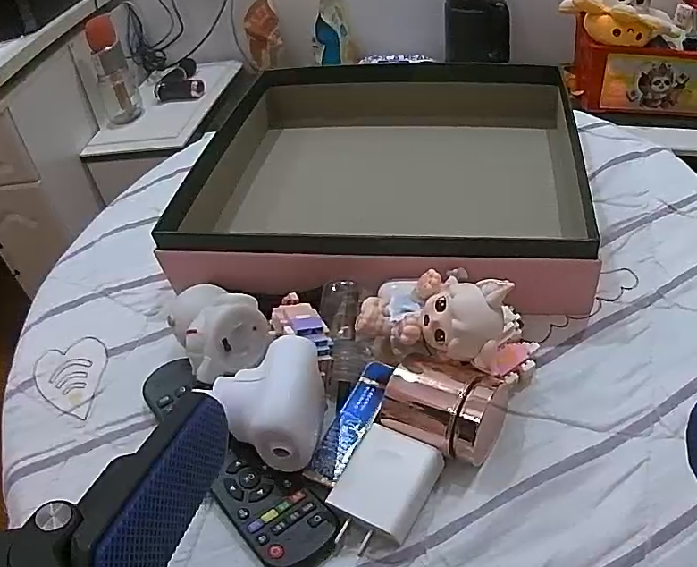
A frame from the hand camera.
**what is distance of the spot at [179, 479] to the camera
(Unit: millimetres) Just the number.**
92

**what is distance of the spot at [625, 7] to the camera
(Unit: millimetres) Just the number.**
807

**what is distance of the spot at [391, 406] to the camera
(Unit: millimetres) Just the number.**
263

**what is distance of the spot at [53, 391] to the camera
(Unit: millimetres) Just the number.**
334

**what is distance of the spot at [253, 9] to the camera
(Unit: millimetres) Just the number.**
1129

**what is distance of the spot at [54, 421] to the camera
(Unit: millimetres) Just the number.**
318

